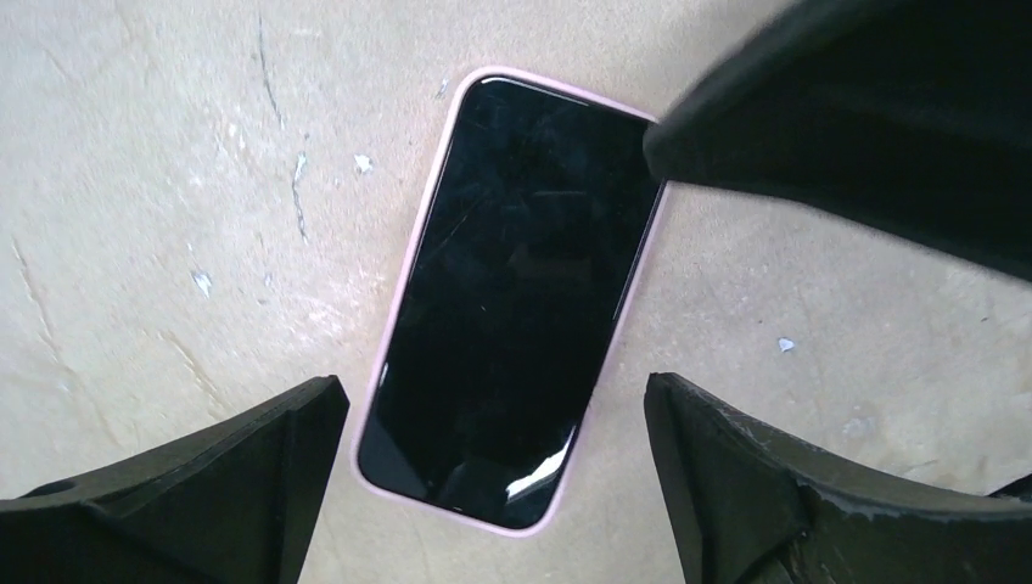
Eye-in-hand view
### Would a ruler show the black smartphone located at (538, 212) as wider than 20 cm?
no

